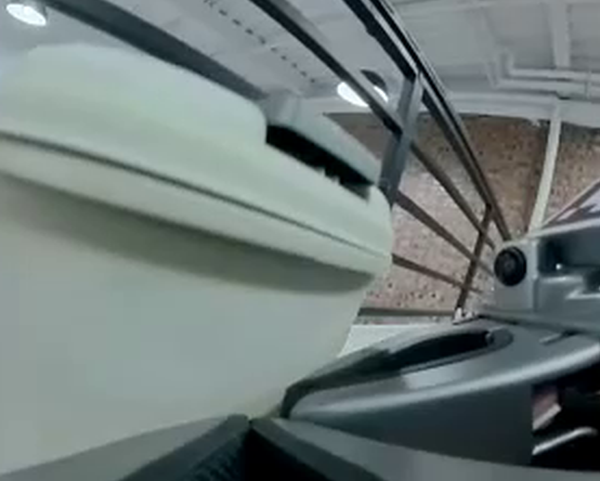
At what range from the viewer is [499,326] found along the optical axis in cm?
12.9

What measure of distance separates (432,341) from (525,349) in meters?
0.04

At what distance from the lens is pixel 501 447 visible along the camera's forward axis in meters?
0.08

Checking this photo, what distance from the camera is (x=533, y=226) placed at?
3.69 m

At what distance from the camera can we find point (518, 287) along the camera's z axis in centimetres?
13.2

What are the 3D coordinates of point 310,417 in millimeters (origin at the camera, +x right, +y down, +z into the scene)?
(4, 48, 83)

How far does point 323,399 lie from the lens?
0.284ft

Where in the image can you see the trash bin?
(148, 265)

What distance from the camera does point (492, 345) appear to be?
107 millimetres

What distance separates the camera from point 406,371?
0.10m

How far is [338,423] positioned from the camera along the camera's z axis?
0.08 meters

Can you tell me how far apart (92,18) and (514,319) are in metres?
0.54

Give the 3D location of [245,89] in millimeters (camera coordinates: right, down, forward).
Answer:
(-91, -270, 552)
